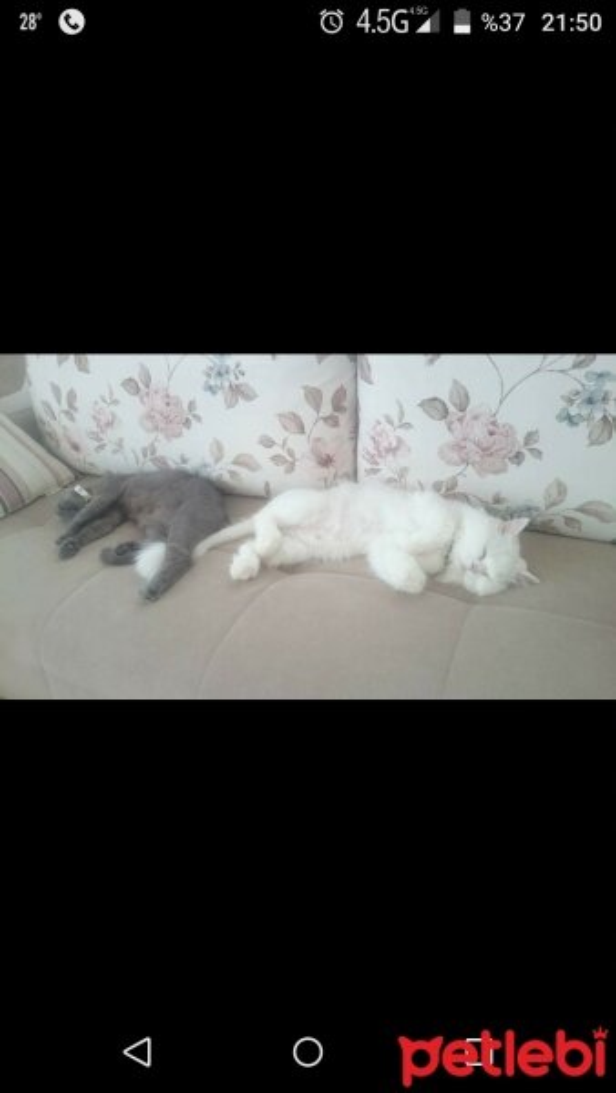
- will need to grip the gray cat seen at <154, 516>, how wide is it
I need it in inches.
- 12.4in, roughly.
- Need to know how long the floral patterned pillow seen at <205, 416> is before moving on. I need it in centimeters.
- 62.8cm end to end.
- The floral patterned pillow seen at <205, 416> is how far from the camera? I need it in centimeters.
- 126.1cm or so.
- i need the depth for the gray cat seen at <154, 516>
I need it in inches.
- 50.3in.
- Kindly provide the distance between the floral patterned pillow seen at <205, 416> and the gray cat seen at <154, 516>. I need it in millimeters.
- My estimate is 220mm.
